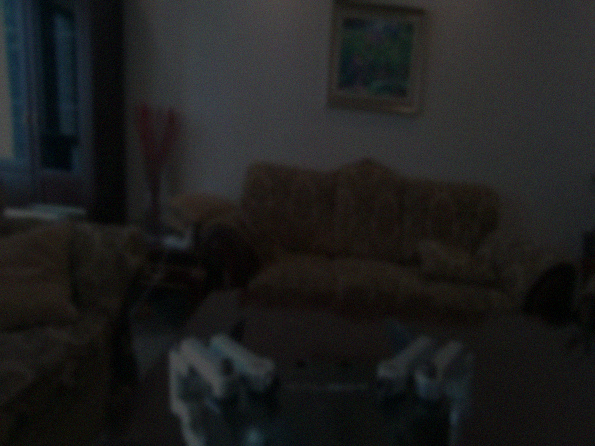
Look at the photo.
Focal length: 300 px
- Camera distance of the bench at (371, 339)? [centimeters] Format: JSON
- {"result_cm": 108}
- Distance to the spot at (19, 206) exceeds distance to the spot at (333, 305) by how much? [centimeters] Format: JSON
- {"result_cm": 107}
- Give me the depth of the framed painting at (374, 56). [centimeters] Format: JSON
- {"result_cm": 256}
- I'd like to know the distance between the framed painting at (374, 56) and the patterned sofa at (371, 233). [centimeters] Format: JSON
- {"result_cm": 115}
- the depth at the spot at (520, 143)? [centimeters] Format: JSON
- {"result_cm": 258}
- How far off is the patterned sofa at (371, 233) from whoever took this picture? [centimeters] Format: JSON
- {"result_cm": 236}
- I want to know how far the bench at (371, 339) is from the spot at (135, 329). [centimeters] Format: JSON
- {"result_cm": 173}
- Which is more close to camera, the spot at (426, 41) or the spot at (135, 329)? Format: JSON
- {"result": "spot at (135, 329)"}
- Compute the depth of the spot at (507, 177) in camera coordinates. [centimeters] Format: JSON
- {"result_cm": 261}
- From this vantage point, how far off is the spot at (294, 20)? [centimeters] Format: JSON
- {"result_cm": 257}
